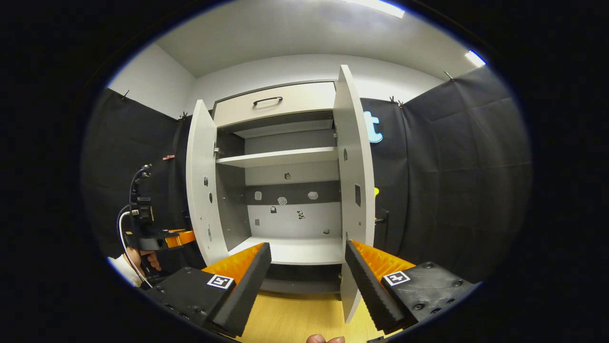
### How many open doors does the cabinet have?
Two doors

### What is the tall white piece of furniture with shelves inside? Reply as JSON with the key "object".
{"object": "cabinet"}

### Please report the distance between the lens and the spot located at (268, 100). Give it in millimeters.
around 414 millimeters

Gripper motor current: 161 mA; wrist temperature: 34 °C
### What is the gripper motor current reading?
161 mA

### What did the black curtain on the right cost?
Can't tell from the photo

